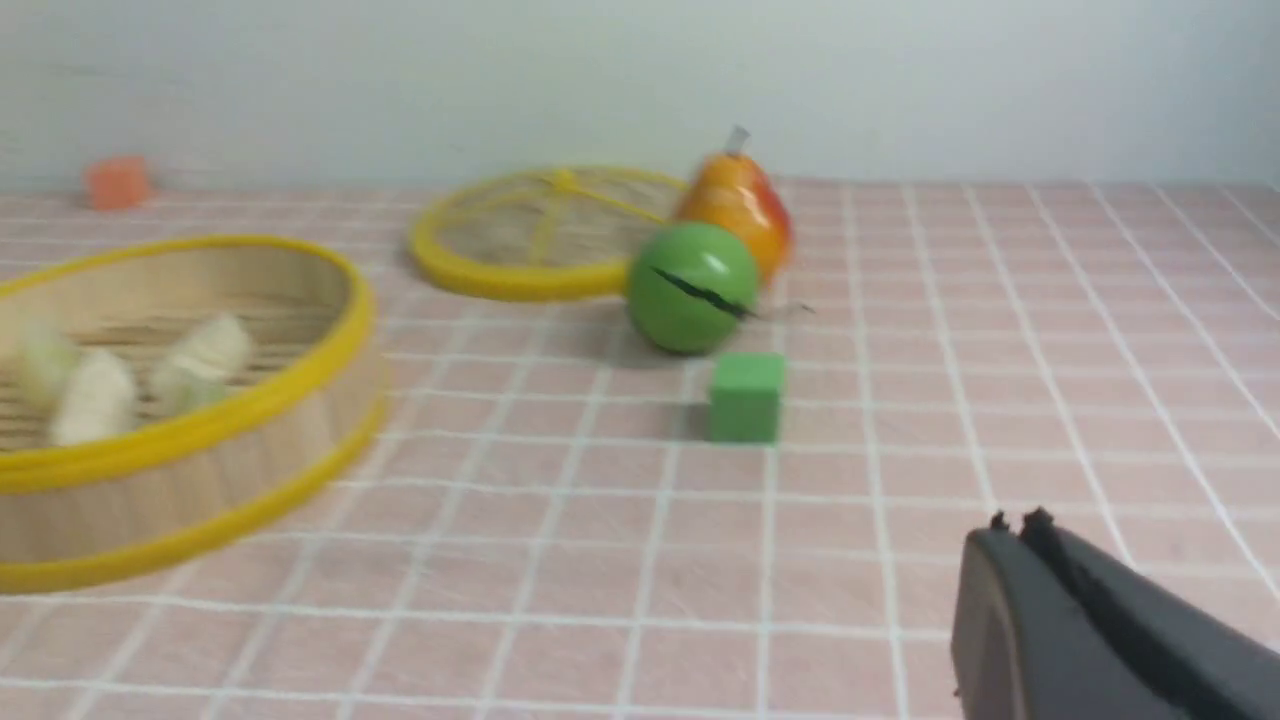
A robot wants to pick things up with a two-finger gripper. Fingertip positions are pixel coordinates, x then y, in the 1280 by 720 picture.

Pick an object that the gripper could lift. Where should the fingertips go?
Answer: [[692, 413], [805, 416]]

